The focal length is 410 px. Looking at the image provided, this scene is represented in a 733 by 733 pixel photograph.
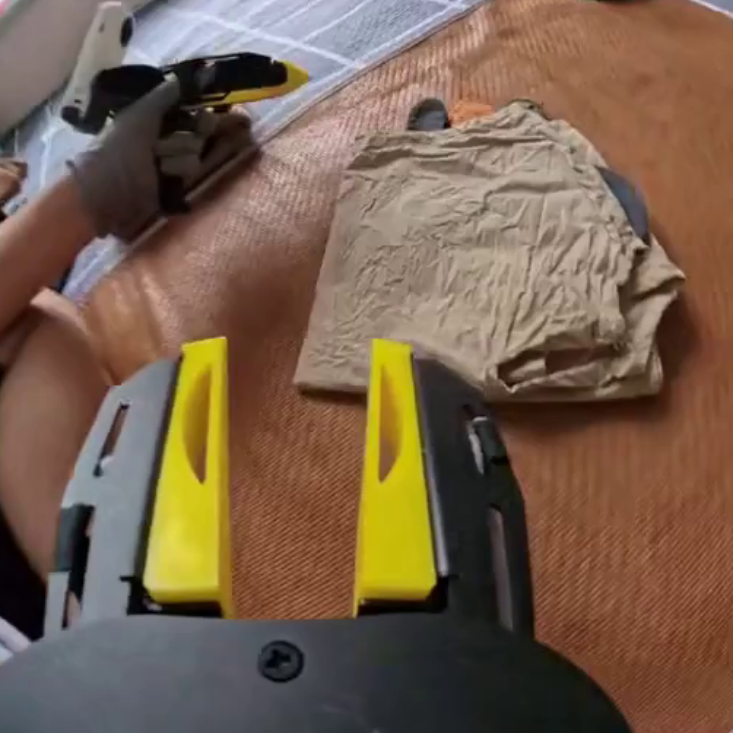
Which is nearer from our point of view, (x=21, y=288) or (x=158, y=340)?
(x=21, y=288)

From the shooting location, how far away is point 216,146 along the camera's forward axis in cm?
46.2

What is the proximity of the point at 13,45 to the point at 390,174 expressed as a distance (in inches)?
79.45

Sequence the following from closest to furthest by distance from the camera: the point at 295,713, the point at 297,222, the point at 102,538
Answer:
the point at 295,713, the point at 102,538, the point at 297,222

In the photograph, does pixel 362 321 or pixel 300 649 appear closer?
pixel 300 649

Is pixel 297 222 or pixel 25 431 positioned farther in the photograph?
pixel 297 222

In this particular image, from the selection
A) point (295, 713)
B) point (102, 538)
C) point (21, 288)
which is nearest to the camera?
point (295, 713)

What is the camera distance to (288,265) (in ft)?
1.240

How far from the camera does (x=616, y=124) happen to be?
1.053 ft

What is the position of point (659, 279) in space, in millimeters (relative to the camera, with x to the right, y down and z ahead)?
(200, -56, 238)

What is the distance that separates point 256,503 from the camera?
0.972 feet

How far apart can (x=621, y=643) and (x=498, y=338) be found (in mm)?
214

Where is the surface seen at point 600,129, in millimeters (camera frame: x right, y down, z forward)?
(234, -223, 325)

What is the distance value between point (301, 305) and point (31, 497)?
0.283 meters

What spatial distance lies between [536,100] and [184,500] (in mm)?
473

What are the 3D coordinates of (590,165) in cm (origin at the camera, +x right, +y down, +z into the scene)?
(18.2, -15.5, 27.9)

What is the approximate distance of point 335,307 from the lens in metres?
0.337

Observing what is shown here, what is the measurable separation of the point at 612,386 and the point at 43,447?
42.1cm

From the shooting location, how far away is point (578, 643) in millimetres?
203

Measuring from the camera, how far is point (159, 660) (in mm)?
41

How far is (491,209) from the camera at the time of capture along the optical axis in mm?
304

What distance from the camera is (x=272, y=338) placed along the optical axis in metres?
0.351

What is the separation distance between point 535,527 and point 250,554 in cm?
20.0
